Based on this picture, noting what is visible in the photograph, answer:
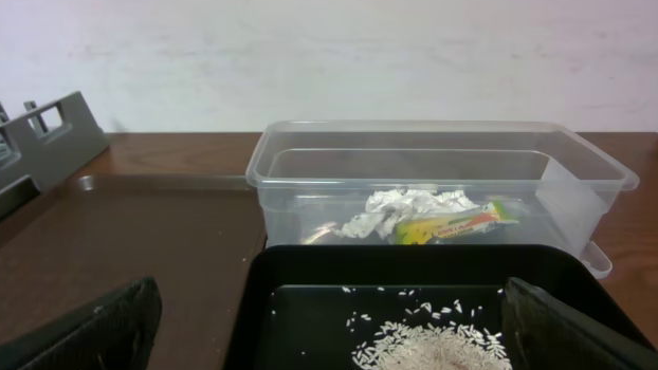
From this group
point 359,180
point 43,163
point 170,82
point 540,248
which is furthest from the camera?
point 170,82

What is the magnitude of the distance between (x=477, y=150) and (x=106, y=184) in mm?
478

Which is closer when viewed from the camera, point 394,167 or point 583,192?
point 583,192

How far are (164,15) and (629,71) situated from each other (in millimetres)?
740

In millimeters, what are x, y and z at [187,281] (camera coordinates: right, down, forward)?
(-130, 89, 314)

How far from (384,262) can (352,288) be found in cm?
3.7

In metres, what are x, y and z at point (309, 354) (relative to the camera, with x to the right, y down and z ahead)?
(-0.015, 0.126, 0.255)

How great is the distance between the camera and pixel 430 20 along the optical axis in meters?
0.516

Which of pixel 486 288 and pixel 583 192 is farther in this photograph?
pixel 486 288

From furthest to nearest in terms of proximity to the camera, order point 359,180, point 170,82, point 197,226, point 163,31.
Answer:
point 170,82
point 163,31
point 197,226
point 359,180

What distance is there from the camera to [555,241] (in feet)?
0.987

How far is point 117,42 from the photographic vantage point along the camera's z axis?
546mm

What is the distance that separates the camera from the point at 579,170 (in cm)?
32.8

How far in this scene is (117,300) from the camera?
0.254ft

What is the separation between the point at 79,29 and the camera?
536mm

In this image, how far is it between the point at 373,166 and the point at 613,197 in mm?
218

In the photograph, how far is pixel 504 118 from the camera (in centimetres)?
59.4

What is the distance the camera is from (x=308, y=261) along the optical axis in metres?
0.301

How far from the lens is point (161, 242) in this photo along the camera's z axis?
0.361m

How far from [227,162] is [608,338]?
50.6 centimetres

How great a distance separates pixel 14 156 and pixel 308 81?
409mm

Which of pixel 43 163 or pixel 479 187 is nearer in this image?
pixel 479 187

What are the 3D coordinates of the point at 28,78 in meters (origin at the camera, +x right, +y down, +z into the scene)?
(-0.521, -0.184, 0.580)
